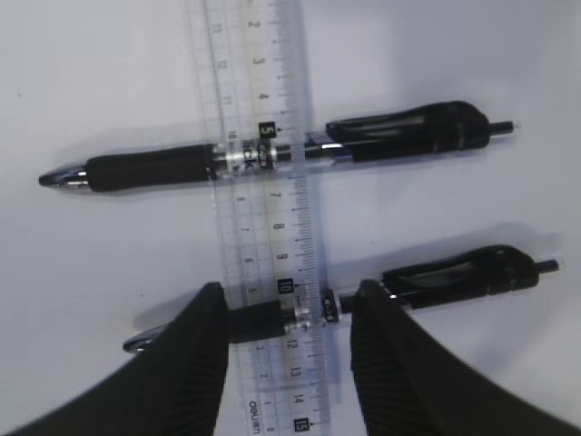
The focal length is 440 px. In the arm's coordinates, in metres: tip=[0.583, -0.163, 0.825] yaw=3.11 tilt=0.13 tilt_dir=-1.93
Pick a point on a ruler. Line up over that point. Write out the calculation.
Ruler: at (262, 208)
Spot straight below the gripper: (283, 258)
Error right in the picture ≈ -0.007 m
Error up in the picture ≈ 0.017 m
Picture right, in the arm's axes = (cos(yaw), sin(yaw)) = (cos(3.11), sin(3.11)) = (-1.000, 0.032)
Picture up, in the arm's axes = (-sin(yaw), cos(yaw)) = (-0.032, -1.000)
Move = error right × picture right + error up × picture up = -0.007 × (-1.000, 0.032) + 0.017 × (-0.032, -1.000) = (0.006, -0.017) m
Goal = tip + move = (0.583, -0.163) + (0.006, -0.017) = (0.589, -0.180) m
Length of the move = √(0.006² + (-0.017)²) = 0.018 m
Lined up before the move (within 0.02 m)? 0.018 < 0.02, so yes
